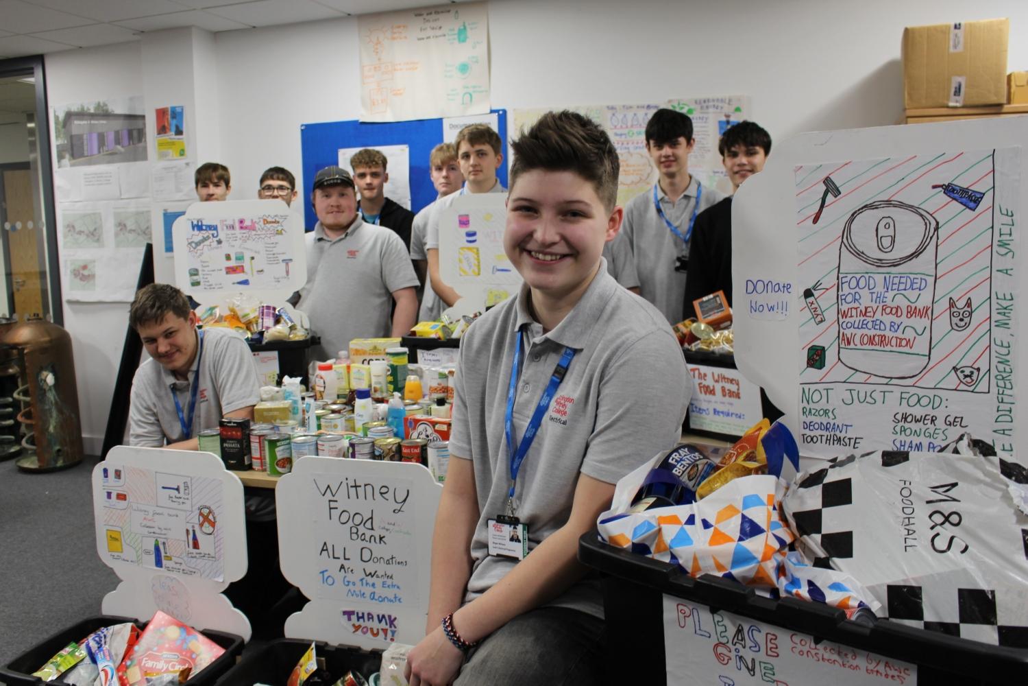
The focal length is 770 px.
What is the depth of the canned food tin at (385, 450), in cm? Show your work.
Opposite edges: (373, 449), (401, 449)
True span ≈ 7.8 cm
Span in the image = 401 - 373 = 28 px
Distance from the camera = focal length · true span / span in the image = 770 · 7.8 / 28 = 214.5 cm
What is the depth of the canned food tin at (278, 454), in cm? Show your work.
Opposite edges: (276, 432), (279, 476)
True span ≈ 13.2 cm
Span in the image = √((279 - 276)² + (476 - 432)²) = 44 px
Distance from the camera = focal length · true span / span in the image = 770 · 13.2 / 44 = 231.0 cm
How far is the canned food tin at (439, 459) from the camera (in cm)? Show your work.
Opposite edges: (438, 441), (439, 482)
True span ≈ 11.3 cm
Span in the image = √((439 - 438)² + (482 - 441)²) = 41 px
Distance from the camera = focal length · true span / span in the image = 770 · 11.3 / 41 = 212.2 cm
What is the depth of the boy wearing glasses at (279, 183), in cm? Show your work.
Opposite edges: (257, 191), (297, 191)
True span ≈ 22.2 cm
Span in the image = 297 - 257 = 40 px
Distance from the camera = focal length · true span / span in the image = 770 · 22.2 / 40 = 427.4 cm
